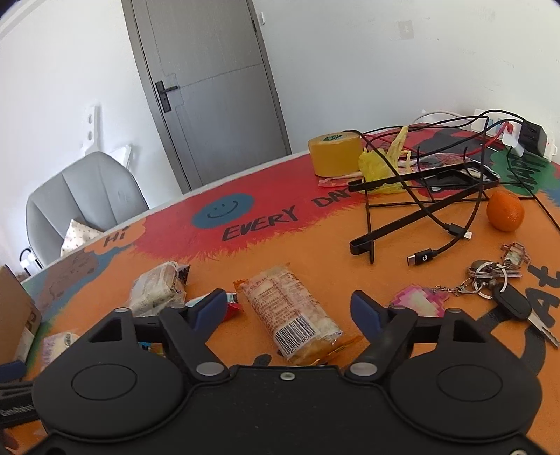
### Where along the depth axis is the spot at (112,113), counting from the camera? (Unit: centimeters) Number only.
133.9

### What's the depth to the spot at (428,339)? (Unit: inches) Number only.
3.1

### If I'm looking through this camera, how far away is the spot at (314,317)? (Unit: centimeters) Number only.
15.1

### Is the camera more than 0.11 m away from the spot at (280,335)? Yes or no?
Yes.

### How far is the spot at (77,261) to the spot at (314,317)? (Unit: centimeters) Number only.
44.6

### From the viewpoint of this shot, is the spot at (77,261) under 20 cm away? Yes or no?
No.

